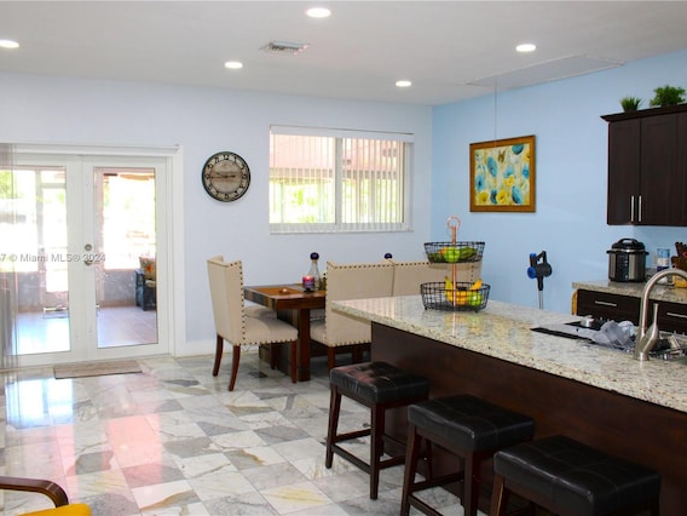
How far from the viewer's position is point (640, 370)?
2298 mm

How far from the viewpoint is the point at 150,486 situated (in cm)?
345

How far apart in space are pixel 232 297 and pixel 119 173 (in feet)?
6.27

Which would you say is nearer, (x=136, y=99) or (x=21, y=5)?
(x=21, y=5)

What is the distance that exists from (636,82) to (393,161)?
9.21 ft

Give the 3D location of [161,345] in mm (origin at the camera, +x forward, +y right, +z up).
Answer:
(6395, -1741, -838)

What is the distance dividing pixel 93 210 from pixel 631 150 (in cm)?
452

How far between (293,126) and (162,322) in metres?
2.30

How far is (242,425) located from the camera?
4385 mm

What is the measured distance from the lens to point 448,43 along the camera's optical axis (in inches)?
178

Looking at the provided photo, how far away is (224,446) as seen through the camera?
4.01 m

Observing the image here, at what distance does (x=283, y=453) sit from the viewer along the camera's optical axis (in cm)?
390

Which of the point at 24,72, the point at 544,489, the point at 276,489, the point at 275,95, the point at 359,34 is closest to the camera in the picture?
the point at 544,489

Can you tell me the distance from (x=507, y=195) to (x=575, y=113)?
3.39 feet

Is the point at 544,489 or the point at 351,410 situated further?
the point at 351,410

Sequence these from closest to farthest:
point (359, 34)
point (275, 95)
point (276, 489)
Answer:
1. point (276, 489)
2. point (359, 34)
3. point (275, 95)

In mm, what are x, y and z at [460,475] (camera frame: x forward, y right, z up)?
(3023, 525, -977)

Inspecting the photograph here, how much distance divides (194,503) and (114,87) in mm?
4002

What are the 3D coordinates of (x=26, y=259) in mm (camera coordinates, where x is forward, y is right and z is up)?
(5827, -2771, -16)

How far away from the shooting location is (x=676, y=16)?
3.95 metres

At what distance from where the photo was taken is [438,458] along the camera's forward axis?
3.32 m

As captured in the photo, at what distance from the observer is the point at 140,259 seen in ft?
20.7
